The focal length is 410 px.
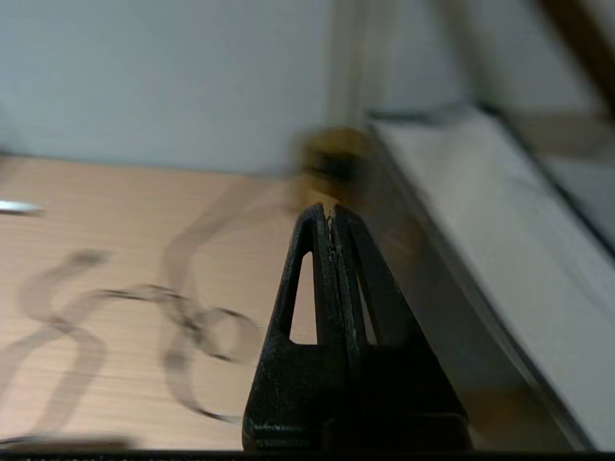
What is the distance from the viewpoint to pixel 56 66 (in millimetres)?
561

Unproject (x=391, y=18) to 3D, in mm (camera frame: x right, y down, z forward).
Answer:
(99, -253, 495)

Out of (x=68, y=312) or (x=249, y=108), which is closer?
(x=68, y=312)

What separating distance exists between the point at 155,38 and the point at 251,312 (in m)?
0.368

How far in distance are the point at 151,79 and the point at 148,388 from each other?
0.409 meters

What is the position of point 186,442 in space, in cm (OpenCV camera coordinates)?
(-11.8, 20.5, 39.3)

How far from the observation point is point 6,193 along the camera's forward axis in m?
0.591

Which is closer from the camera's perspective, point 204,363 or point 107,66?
point 204,363

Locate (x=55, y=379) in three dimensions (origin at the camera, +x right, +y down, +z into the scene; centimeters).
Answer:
(-26.8, 15.8, 42.6)

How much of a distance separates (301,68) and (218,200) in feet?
0.707

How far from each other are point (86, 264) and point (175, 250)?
11.3cm

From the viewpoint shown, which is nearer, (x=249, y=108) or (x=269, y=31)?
(x=269, y=31)

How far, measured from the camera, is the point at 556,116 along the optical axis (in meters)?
0.575

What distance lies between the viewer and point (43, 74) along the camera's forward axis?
57.1 cm

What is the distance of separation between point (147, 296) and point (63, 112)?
1.125 ft

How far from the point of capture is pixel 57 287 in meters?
0.497

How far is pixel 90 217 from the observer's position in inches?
22.39

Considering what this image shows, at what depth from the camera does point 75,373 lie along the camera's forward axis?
432 mm

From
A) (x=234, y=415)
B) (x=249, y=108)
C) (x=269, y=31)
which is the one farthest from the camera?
(x=249, y=108)

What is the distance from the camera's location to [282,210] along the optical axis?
591mm

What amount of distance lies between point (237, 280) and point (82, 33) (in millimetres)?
377

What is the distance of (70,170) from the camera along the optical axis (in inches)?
24.60

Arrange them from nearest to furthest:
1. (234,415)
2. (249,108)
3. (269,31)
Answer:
(234,415) < (269,31) < (249,108)
